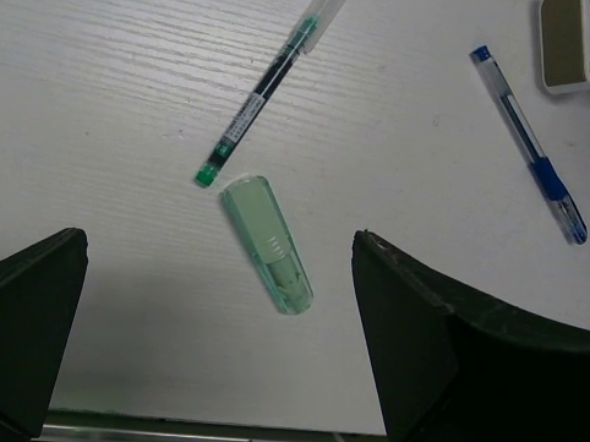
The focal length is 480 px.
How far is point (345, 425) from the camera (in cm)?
29.9
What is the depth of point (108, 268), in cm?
26.5
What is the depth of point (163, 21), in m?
0.262
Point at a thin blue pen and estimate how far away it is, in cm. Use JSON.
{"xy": [528, 143], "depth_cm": 31.0}
